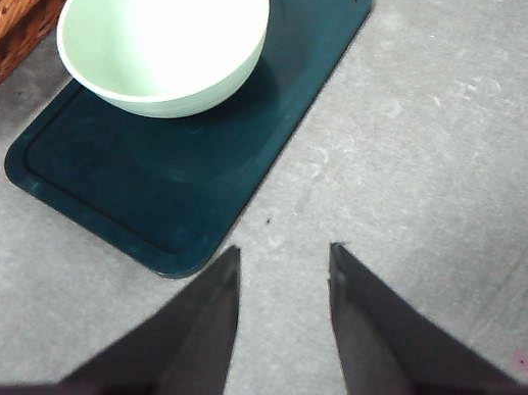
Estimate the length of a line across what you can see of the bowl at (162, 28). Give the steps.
Physical size ~ 13.1 cm
Edges: (57, 28), (266, 28)
Size in the image = 266 - 57 = 209 px
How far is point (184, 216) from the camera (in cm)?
29.0
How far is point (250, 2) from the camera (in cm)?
31.2
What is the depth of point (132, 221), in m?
0.29
